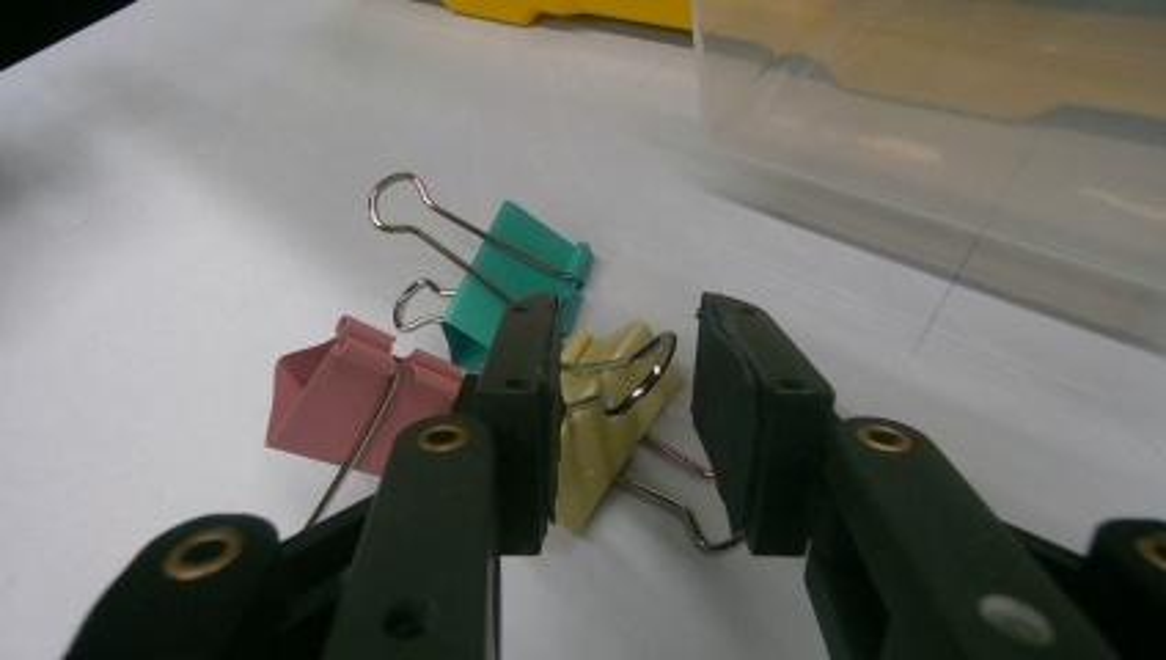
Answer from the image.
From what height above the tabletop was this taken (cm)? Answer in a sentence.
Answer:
It's 12 centimeters up.
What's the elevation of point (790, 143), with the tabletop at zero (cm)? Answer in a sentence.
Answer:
Its height is 0 centimeters.
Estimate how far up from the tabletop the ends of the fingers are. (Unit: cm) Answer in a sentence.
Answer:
I'd estimate 3 centimeters.
